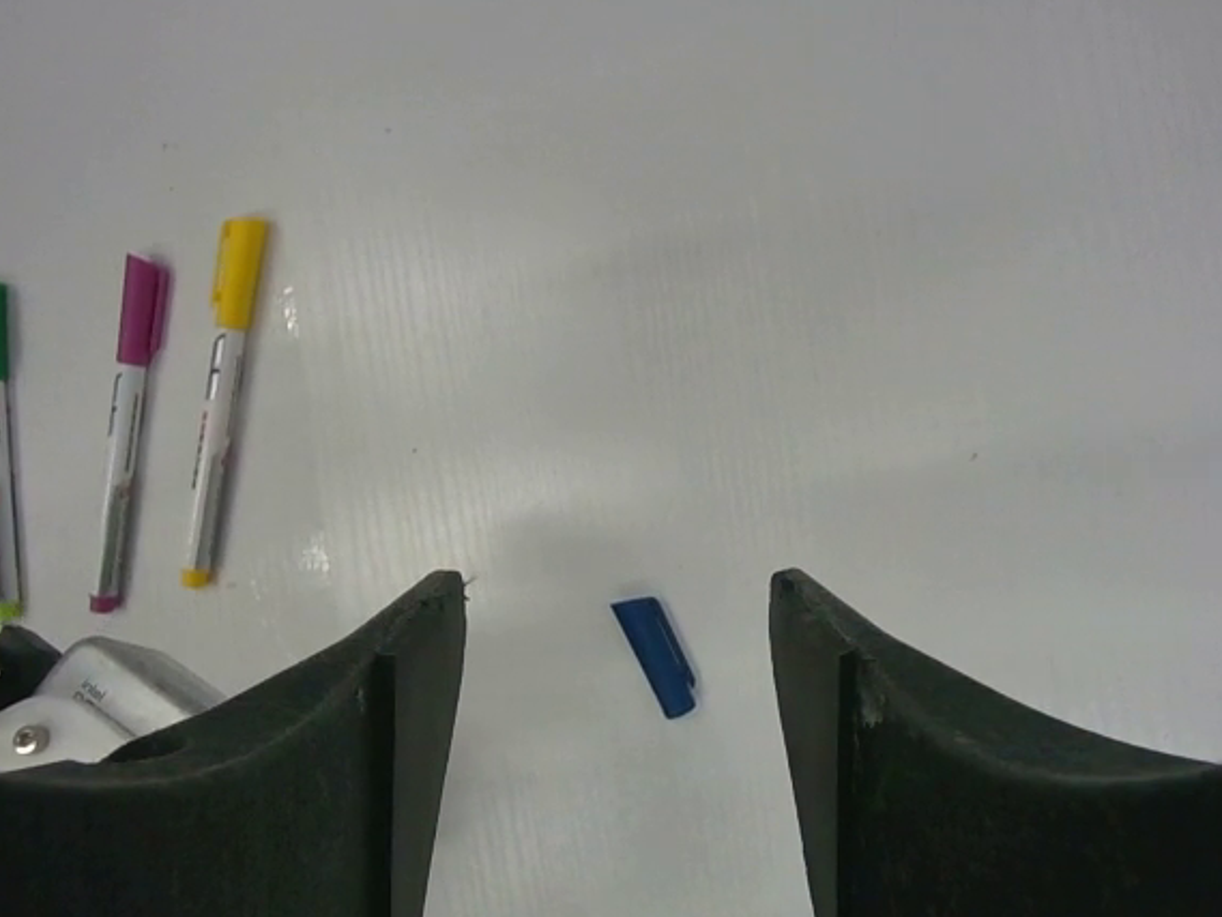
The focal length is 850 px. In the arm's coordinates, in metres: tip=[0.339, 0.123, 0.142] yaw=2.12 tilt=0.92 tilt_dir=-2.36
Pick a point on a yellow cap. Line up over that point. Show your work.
Yellow cap: pixel (243, 235)
Going straight down, the gripper lands at: (735, 546)
Error right in the picture: about -0.176 m
Error up in the picture: about 0.113 m
Picture right, in the arm's axes = (cos(yaw), sin(yaw)) = (cos(2.12), sin(2.12)) = (-0.522, 0.853)
Picture up, in the arm's axes = (-sin(yaw), cos(yaw)) = (-0.853, -0.522)
Move = error right * picture right + error up * picture up = -0.176 * (-0.522, 0.853) + 0.113 * (-0.853, -0.522) = (-0.005, -0.209) m
Goal = tip + move = (0.339, 0.123) + (-0.005, -0.209) = (0.334, -0.086) m
Distance to move = sqrt((-0.005)^2 + (-0.209)^2) = 0.209 m
Lined up before the move (within 0.02 m)? 0.209 >= 0.02, so no
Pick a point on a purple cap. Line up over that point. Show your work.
Purple cap: pixel (147, 278)
Going straight down, the gripper lands at: (735, 546)
Error right in the picture: about -0.221 m
Error up in the picture: about 0.100 m
Picture right, in the arm's axes = (cos(yaw), sin(yaw)) = (cos(2.12), sin(2.12)) = (-0.522, 0.853)
Picture up, in the arm's axes = (-sin(yaw), cos(yaw)) = (-0.853, -0.522)
Move = error right * picture right + error up * picture up = -0.221 * (-0.522, 0.853) + 0.100 * (-0.853, -0.522) = (0.030, -0.241) m
Goal = tip + move = (0.339, 0.123) + (0.030, -0.241) = (0.369, -0.118) m
Distance to move = sqrt(0.030^2 + (-0.241)^2) = 0.243 m
Lined up before the move (within 0.02 m)? 0.243 >= 0.02, so no
